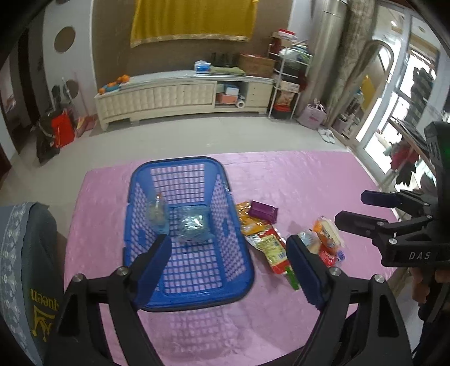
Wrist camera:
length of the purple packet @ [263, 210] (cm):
7.1
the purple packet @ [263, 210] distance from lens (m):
0.393
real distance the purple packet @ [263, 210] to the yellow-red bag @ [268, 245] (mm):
84
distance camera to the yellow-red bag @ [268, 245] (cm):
34.2
